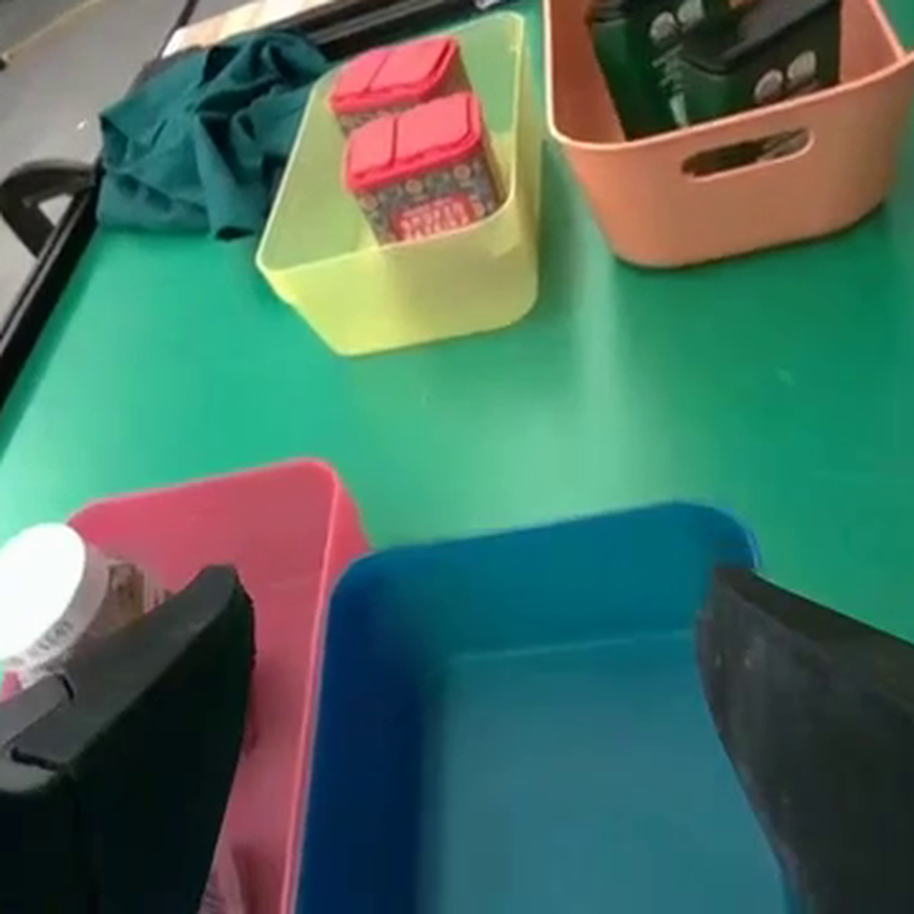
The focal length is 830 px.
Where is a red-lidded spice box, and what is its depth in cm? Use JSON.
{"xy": [420, 166], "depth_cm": 36.1}
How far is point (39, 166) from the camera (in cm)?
63.1
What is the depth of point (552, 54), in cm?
38.4
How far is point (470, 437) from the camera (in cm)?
36.5
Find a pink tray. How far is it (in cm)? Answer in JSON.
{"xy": [267, 519], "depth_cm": 31.9}
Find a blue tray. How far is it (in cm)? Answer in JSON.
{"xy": [526, 790], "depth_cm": 26.4}
